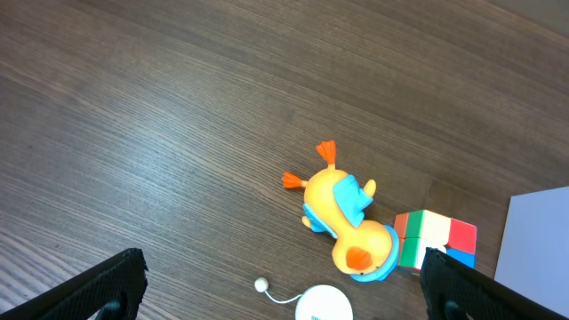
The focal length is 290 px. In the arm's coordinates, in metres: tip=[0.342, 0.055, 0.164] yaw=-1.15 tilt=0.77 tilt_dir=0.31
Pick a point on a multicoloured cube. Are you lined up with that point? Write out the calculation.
Multicoloured cube: pixel (428, 230)
Where the gripper would land if lowered vertically: (261, 256)
Error right in the picture: about 0.136 m
Error up in the picture: about 0.021 m
Picture right, in the arm's axes = (cos(yaw), sin(yaw)) = (cos(-1.15), sin(-1.15)) = (0.408, -0.913)
Picture up, in the arm's axes = (-sin(yaw), cos(yaw)) = (0.913, 0.408)
Move = error right * picture right + error up * picture up = 0.136 * (0.408, -0.913) + 0.021 * (0.913, 0.408) = (0.075, -0.116) m
New position = tip + move = (0.342, 0.055) + (0.075, -0.116) = (0.417, -0.061) m
Length of the move = sqrt(0.075^2 + (-0.116)^2) = 0.138 m
Lined up (within 0.02 m)? 0.138 >= 0.02, so no
